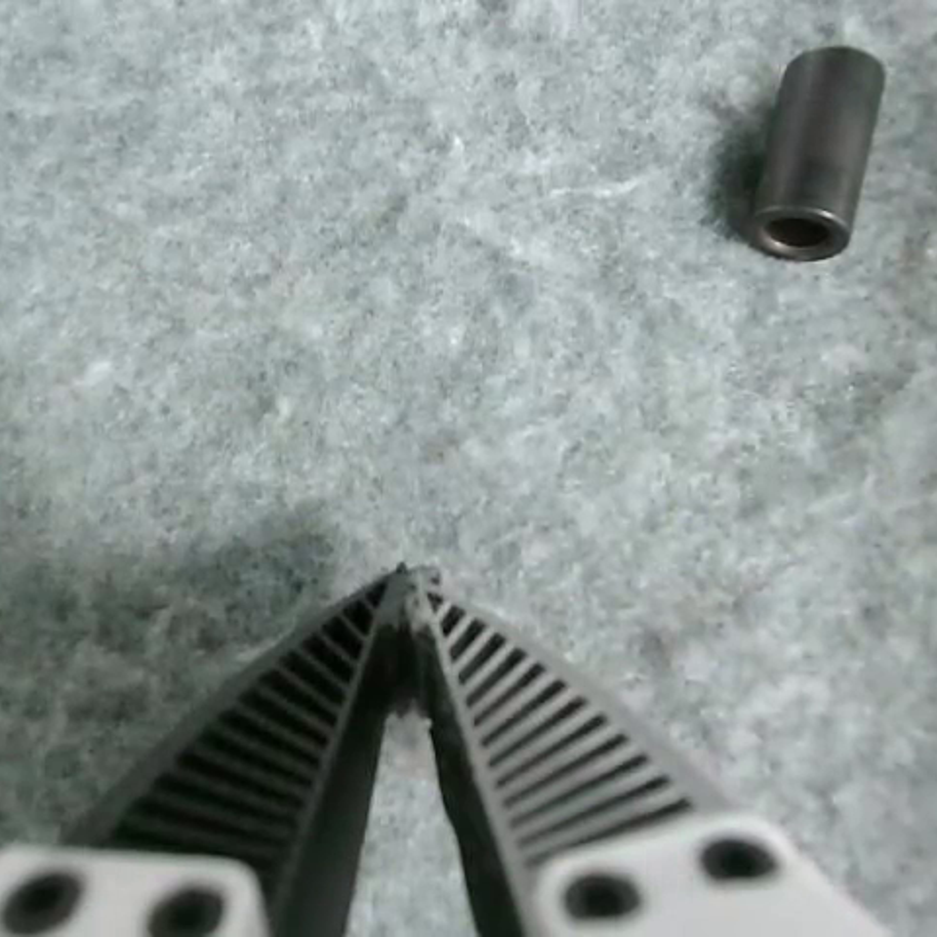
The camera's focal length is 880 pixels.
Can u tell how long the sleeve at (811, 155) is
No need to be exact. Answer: 4 centimetres
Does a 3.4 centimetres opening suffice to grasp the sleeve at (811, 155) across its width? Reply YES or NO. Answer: YES
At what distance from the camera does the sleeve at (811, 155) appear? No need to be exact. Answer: 15 centimetres
